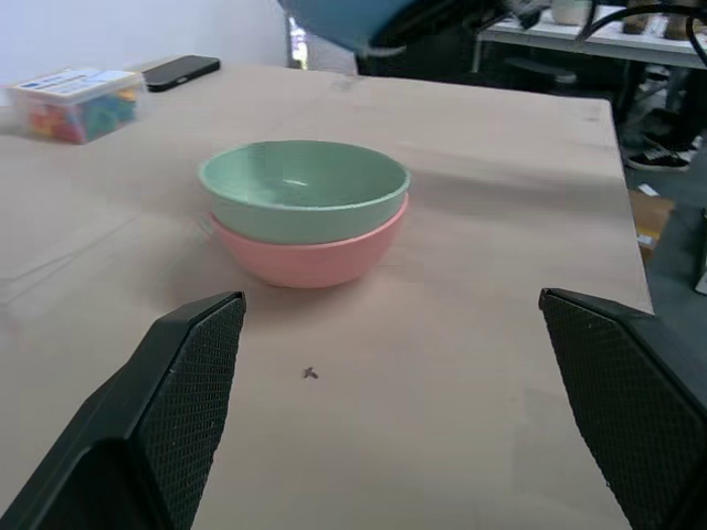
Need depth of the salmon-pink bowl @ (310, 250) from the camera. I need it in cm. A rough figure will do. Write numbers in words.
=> Twenty-five centimetres
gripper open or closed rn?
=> Open.
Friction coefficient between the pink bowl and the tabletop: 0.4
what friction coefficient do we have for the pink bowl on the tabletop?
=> 0.4
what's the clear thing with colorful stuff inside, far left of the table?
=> It's a small clear plastic container with a whitish lid and colorful items inside.
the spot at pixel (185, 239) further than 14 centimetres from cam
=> Yes
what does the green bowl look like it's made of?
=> It looks like smooth plastic.
